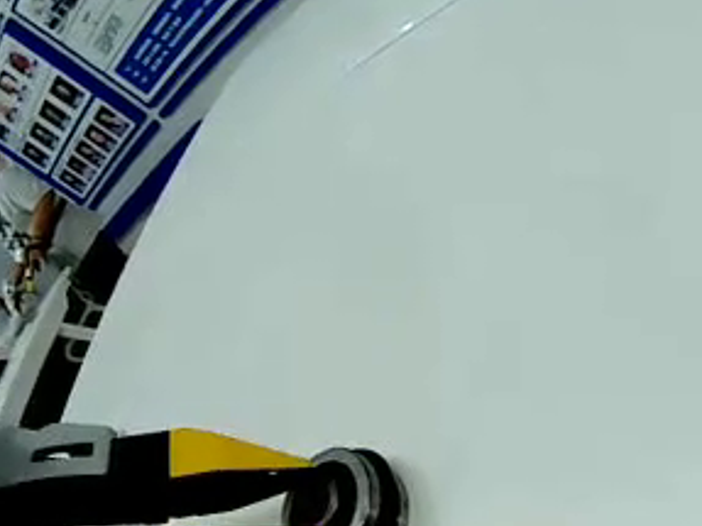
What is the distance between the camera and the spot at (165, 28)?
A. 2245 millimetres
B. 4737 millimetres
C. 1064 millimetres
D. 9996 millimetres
A
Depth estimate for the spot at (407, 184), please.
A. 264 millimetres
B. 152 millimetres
A
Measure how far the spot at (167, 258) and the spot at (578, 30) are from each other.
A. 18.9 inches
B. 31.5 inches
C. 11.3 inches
A
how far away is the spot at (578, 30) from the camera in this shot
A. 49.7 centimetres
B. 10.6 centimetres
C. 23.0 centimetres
C
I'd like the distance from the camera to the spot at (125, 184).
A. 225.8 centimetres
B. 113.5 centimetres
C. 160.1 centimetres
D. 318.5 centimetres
D
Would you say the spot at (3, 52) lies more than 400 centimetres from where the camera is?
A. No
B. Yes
A
